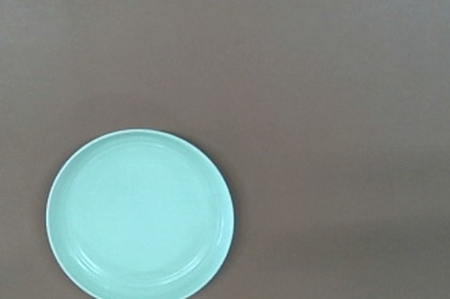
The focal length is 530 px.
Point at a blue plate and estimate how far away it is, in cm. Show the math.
Pixel: (140, 218)
Opposite edges: (46, 218), (233, 218)
Apparent size = 233 - 46 = 187 px
True size ≈ 19.7 cm
Depth = focal length × true size / apparent size = 530 × 19.7 / 187 = 55.8 cm
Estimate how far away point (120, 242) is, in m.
0.581
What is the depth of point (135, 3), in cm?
53.5
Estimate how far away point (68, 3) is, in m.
0.537
